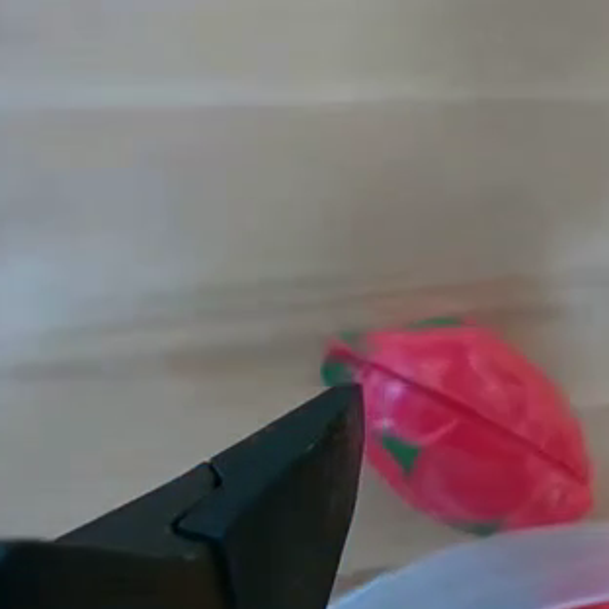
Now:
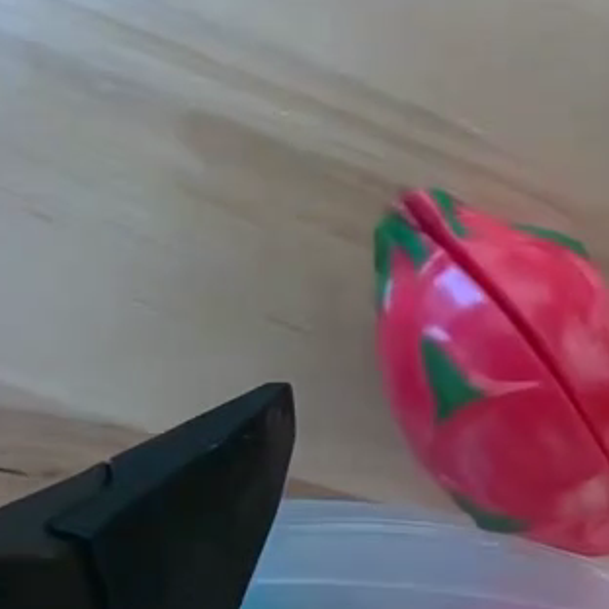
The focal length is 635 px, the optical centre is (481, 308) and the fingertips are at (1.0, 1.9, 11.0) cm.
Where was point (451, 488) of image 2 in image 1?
[441, 517]
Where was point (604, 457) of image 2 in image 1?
[542, 456]
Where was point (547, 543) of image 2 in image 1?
[528, 526]
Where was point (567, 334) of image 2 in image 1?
[471, 384]
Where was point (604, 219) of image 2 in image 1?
[479, 283]
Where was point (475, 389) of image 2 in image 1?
[421, 445]
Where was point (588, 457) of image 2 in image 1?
[533, 458]
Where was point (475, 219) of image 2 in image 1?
[377, 336]
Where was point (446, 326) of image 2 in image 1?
[390, 415]
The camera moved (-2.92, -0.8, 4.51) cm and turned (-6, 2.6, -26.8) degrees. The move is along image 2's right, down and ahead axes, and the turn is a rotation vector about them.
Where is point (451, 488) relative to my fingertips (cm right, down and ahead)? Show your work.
In image 1: (441, 517)
Lens distortion: small
Corrected for the turn = (441, 517) rotated by (6, -2.6, 26.8) degrees = (341, 403)
Parallax in x = 341 − 451 = -110 px
Pixels from centre = 341 − 481 = -140 px
Depth = (focal length × move right − pixels from centre × move ahead) / parallax = (635 × (-2.92) − (-140) × 4.51) / (-110) = (-1854.2 − (-631.4)) / (-110) = -1222.8 / (-110) = 11.1 cm
Right of the camera = (x − centre x) × depth / focal length = (451 − 481) × 11.1 / 635 = -0.5 cm
Down from the camera = (y − centre y) × depth / focal length = (488 − 308) × 11.1 / 635 = 3.1 cm
From the fingertips = (right, down, depth) − fingertips = (-0.5, 3.1, 11.1) − (1.0, 1.9, 11.0) = (-1.5, 1.2, 0.1) cm
Would the fingertips close on that exact spot? maybe
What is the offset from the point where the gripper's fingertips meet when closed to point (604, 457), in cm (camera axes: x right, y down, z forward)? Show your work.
In image 1: (542, 456)
Lens distortion: small
Corrected for the turn = (542, 456) rotated by (6, -2.6, 26.8) degrees = (457, 394)
Parallax in x = 457 − 604 = -147 px
Pixels from centre = 457 − 481 = -24 px
Depth = (focal length × move right − pixels from centre × move ahead) / parallax = (635 × (-2.92) − (-24) × 4.51) / (-147) = (-1854.2 − (-108.24)) / (-147) = -1745.96 / (-147) = 11.9 cm
Right of the camera = (x − centre x) × depth / focal length = (604 − 481) × 11.9 / 635 = 2.3 cm
Down from the camera = (y − centre y) × depth / focal length = (457 − 308) × 11.9 / 635 = 2.8 cm
From the fingertips = (right, down, depth) − fingertips = (2.3, 2.8, 11.9) − (1.0, 1.9, 11.0) = (1.3, 0.9, 0.9) cm
Would the fingertips close on that exact spot? maybe
